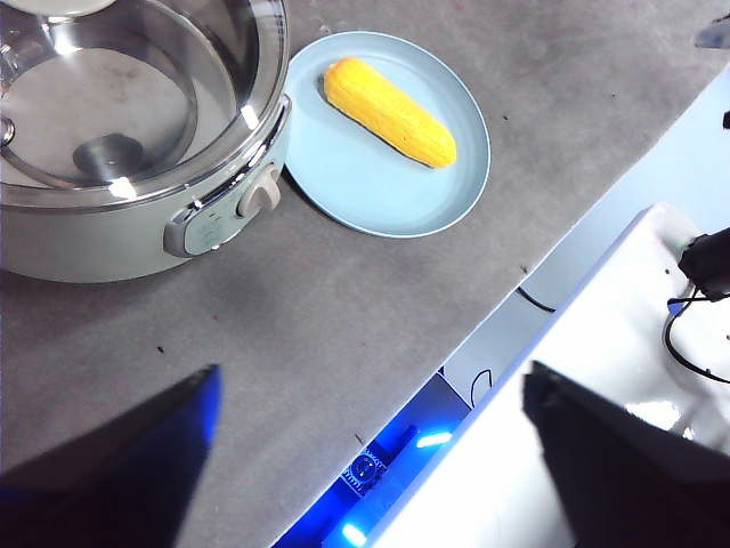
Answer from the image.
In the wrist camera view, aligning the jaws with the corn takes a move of 1.4 cm right and 4.7 cm up.
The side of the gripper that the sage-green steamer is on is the left.
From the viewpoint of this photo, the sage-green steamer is 28.5 cm away.
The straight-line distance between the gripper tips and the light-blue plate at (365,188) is 33.3 cm.
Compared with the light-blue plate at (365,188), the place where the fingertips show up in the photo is lower.
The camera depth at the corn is 45.0 cm.
